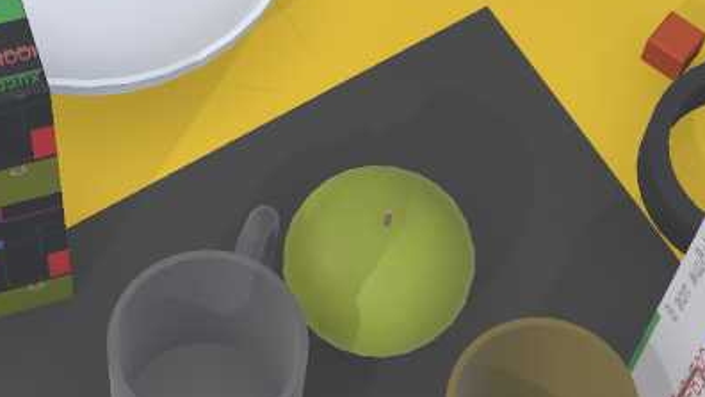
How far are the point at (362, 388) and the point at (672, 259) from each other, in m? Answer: 0.144m
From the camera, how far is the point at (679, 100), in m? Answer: 0.890m
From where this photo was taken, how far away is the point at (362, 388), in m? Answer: 0.849m
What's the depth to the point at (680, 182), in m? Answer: 0.900m
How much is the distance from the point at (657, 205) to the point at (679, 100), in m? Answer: 0.047m
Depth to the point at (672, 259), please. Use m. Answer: 0.884m
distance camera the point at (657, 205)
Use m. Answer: 0.880m
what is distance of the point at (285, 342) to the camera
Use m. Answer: 0.802m
